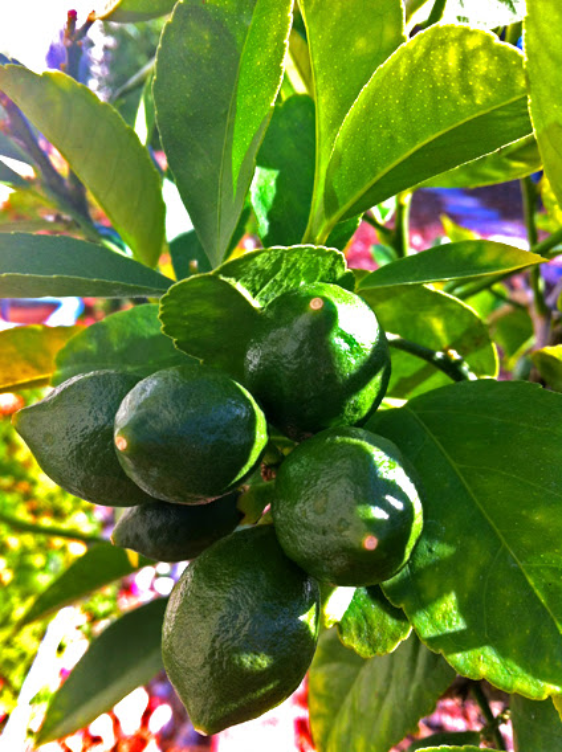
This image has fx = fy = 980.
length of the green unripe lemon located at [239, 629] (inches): 2.5
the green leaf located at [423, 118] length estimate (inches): 3.3
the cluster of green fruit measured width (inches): 5.0
